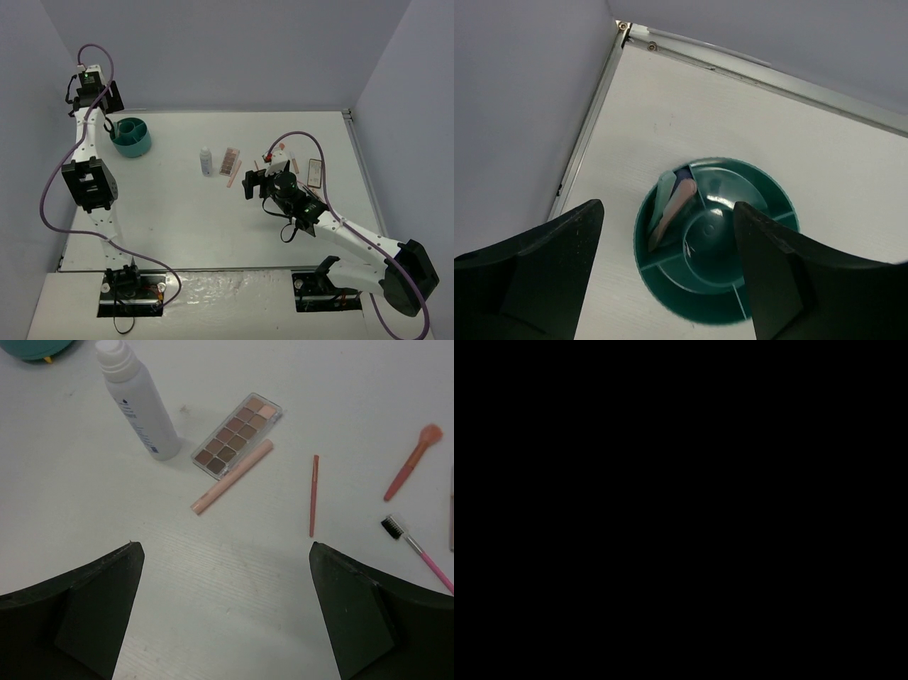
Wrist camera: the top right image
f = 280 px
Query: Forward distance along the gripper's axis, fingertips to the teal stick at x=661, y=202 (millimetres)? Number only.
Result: 62
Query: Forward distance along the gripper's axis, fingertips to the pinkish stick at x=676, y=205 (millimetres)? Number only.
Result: 58
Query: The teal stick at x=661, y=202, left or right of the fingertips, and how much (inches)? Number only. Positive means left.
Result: 0.4
